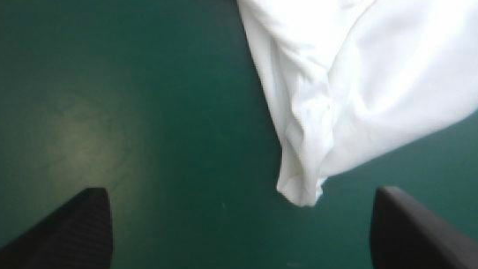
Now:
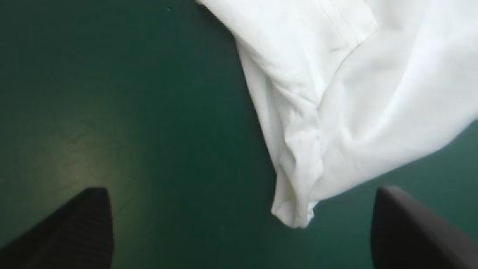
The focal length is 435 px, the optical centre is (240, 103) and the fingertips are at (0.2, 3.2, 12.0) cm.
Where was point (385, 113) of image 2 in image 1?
[403, 79]
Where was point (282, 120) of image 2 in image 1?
[289, 87]
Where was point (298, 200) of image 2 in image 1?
[306, 176]
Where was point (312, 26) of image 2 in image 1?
out of view
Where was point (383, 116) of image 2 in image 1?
[400, 83]
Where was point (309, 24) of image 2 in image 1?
out of view
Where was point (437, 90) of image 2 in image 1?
[462, 52]
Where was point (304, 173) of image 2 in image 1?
[313, 146]
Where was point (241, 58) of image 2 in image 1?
[242, 15]
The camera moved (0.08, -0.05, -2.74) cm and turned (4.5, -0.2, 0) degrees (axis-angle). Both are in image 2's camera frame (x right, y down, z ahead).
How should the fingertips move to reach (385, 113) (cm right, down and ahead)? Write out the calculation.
Same point in image 1: (403, 79)
Lens distortion: small
Corrected for the turn = (403, 79) rotated by (-4.5, 0.2, 0) degrees = (405, 113)
Shift in x = 405 - 385 = 20 px
Pixels from centre = 405 - 240 = 165 px
Depth = (focal length · move right - pixels from centre · move ahead) / shift = (435 · 0.08 - 165 · (-2.74)) / 20 = (34.8 - (-452.1)) / 20 = 486.9 / 20 = 24.3 cm
Right of the camera = (x - centre x) · depth / focal length = (385 - 240) · 24.3 / 435 = 8.1 cm
Down from the camera = (y - centre y) · depth / focal length = (113 - 103) · 24.3 / 435 = 0.6 cm
From the fingertips = (right, down, depth) - fingertips = (8.1, 0.6, 24.3) - (0.2, 3.2, 12.0) = (7.9, -2.6, 12.3) cm
Would closing now pinch that exact spot? no
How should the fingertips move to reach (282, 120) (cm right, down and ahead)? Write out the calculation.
Same point in image 1: (289, 87)
Lens distortion: small
Corrected for the turn = (289, 87) rotated by (-4.5, 0.2, 0) degrees = (291, 121)
Shift in x = 291 - 282 = 9 px, too small to triangulate
Depth by eye ≈ 24.0 cm
Right of the camera = (x - centre x) · depth / focal length = (282 - 240) · 24.0 / 435 = 2.3 cm
Down from the camera = (y - centre y) · depth / focal length = (120 - 103) · 24.0 / 435 = 0.9 cm
From the fingertips = (right, down, depth) - fingertips = (2.3, 0.9, 24.0) - (0.2, 3.2, 12.0) = (2.1, -2.3, 12.0) cm
Would closing now pinch that exact spot? no
